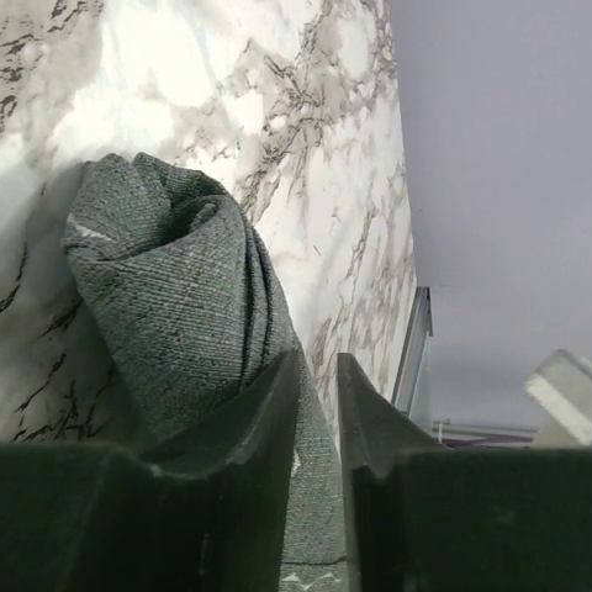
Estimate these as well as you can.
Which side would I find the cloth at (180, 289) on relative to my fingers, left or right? Left
